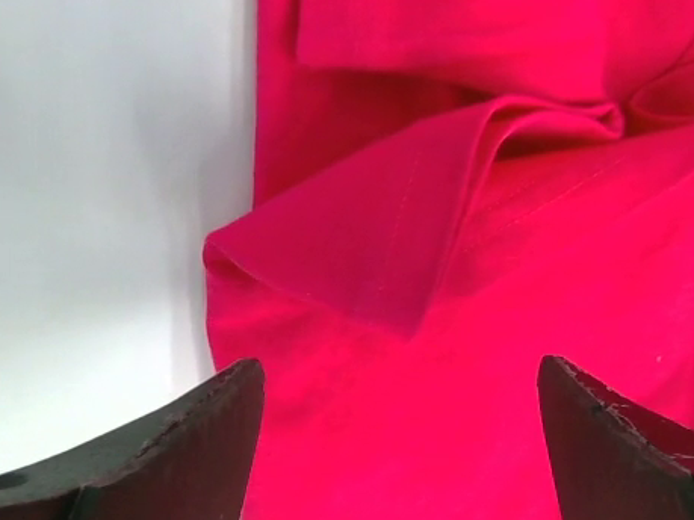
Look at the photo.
(1) Ranking pixel (484, 422) and pixel (248, 117) by distance from the camera, which comes out farther?
Options: pixel (248, 117) | pixel (484, 422)
Solution: pixel (484, 422)
(2) Say the depth of pixel (572, 516).
Options: 117mm | 189mm
Solution: 117mm
(3) Work out how far pixel (272, 50) is from the camera's viewpoint.
Options: 155mm | 110mm
Solution: 155mm
(4) what depth is pixel (47, 349) at
Options: 737mm | 168mm | 80mm | 351mm
Solution: 168mm
